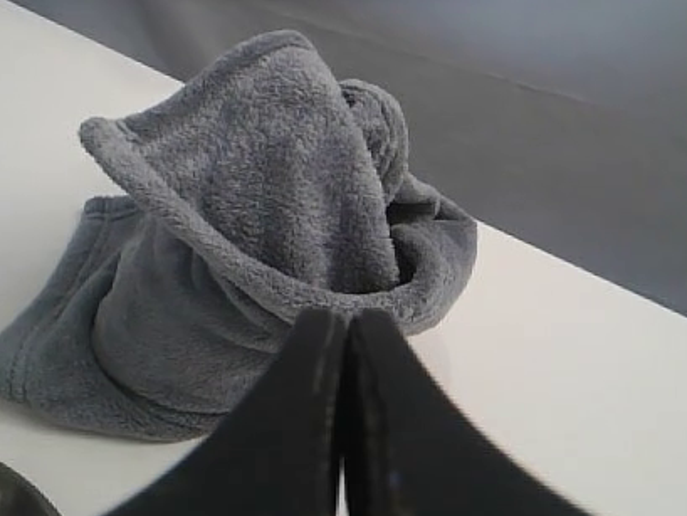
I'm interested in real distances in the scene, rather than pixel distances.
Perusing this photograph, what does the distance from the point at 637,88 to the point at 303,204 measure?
26.37 inches

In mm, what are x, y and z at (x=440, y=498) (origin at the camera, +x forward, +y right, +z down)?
(71, 8, 20)

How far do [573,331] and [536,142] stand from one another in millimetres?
543

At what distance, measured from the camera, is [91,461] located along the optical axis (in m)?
0.428

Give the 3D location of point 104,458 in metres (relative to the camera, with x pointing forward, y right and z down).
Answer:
(0.429, -0.120, 0.100)

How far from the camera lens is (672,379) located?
50.0 centimetres

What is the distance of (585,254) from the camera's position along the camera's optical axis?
1.072 metres

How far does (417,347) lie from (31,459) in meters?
0.218

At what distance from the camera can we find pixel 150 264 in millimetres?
411

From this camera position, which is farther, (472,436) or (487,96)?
(487,96)

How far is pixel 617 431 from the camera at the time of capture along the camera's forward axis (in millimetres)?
470

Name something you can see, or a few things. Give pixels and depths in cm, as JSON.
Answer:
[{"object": "towel", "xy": [244, 234], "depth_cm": 37.5}]

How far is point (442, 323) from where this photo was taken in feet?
1.687

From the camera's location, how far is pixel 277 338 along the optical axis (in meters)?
0.399

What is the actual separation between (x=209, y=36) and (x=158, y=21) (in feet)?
0.309

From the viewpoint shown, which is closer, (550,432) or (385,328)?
(385,328)

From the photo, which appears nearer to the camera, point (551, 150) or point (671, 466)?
point (671, 466)

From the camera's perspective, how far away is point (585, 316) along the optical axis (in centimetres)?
53.0
